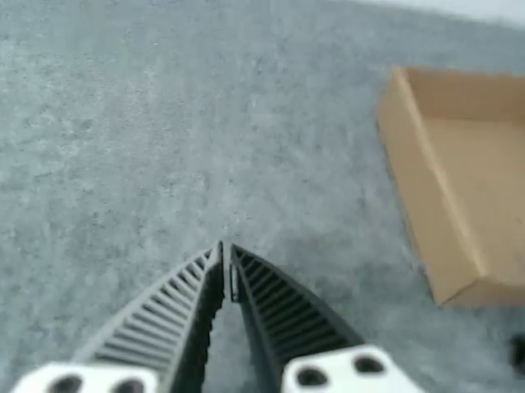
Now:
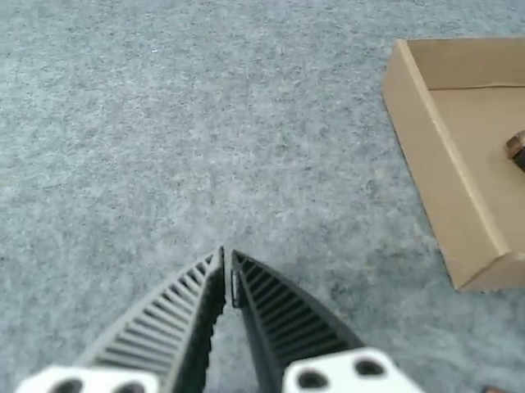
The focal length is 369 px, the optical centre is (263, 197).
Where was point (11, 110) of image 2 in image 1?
[6, 94]
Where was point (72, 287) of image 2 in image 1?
[57, 279]
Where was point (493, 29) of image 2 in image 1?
[482, 65]
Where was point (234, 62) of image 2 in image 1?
[235, 70]
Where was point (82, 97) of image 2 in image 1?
[80, 87]
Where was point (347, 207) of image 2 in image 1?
[338, 222]
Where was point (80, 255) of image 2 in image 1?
[67, 247]
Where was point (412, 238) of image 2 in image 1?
[398, 256]
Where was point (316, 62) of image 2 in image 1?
[316, 81]
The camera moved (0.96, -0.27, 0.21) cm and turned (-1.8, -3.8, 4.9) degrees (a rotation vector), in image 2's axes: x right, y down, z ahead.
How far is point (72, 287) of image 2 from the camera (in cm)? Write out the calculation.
In image 1: (57, 279)
Lens distortion: small
Without the rotation = (57, 279) rotated by (1.8, 3.8, -4.9) degrees = (96, 280)
Shift in x = 96 - 72 = 24 px
Pixels from centre = 96 - 263 = -167 px
Depth = (focal length * move right - pixels from centre * move ahead) / shift = (369 * 0.96 - (-167) * 0.21) / 24 = (354.24 - (-35.07)) / 24 = 389.31 / 24 = 16.2 cm
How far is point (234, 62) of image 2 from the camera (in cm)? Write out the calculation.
In image 1: (235, 70)
Lens distortion: small
Without the rotation = (235, 70) rotated by (1.8, 3.8, -4.9) degrees = (248, 59)
Shift in x = 248 - 234 = 14 px
Pixels from centre = 248 - 263 = -15 px
Depth = (focal length * move right - pixels from centre * move ahead) / shift = (369 * 0.96 - (-15) * 0.21) / 14 = (354.24 - (-3.15)) / 14 = 357.39 / 14 = 25.5 cm
